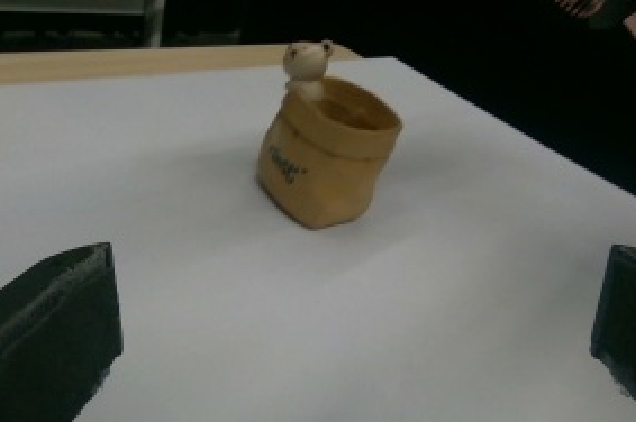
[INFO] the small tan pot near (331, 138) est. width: 7.5 centimeters
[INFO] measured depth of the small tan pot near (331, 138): 28.4 centimeters
